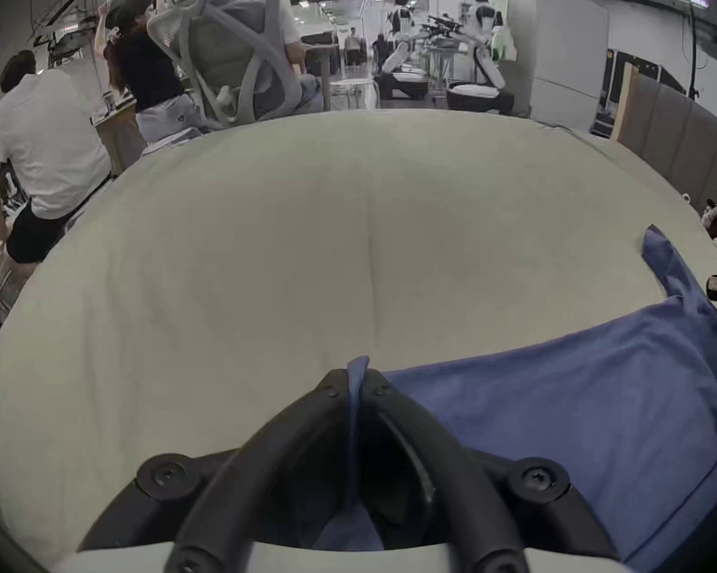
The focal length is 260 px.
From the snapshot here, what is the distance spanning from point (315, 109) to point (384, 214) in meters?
0.961

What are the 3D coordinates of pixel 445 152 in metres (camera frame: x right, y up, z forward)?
(0.160, 0.240, 0.411)

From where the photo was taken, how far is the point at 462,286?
8.68 inches

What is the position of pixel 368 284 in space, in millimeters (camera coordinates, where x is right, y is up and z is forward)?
(8, 2, 228)

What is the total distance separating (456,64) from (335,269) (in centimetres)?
355.1

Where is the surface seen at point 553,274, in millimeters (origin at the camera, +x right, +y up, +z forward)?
(203, 8, 221)

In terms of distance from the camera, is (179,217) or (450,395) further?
(179,217)

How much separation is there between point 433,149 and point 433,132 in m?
0.111

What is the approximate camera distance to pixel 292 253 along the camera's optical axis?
26.0 centimetres

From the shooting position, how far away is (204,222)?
0.312 meters

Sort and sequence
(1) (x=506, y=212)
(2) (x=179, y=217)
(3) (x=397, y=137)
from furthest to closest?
1. (3) (x=397, y=137)
2. (2) (x=179, y=217)
3. (1) (x=506, y=212)

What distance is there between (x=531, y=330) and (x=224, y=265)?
305mm

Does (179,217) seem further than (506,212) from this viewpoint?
Yes

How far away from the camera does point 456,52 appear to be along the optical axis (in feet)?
6.723

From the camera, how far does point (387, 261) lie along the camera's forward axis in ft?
0.803

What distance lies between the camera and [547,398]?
5.32 inches

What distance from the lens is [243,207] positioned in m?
0.329

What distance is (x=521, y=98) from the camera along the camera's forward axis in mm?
2027

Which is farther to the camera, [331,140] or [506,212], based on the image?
[331,140]

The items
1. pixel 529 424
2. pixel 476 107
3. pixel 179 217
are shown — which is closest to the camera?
pixel 529 424

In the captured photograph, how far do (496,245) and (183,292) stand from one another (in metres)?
0.338

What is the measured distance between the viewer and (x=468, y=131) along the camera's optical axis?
0.498 metres

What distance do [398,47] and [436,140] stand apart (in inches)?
123.84
